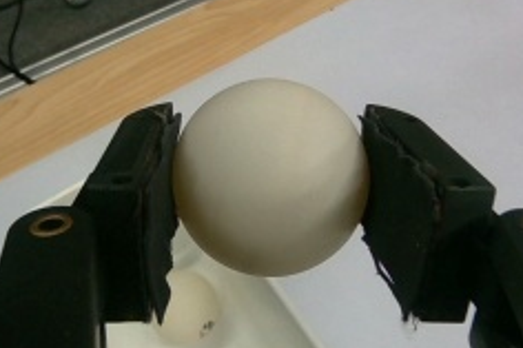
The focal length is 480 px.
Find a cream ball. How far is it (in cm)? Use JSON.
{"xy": [269, 176], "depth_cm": 8.8}
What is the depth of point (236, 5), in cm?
48.4
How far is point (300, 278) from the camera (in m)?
0.303
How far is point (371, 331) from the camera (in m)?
0.283
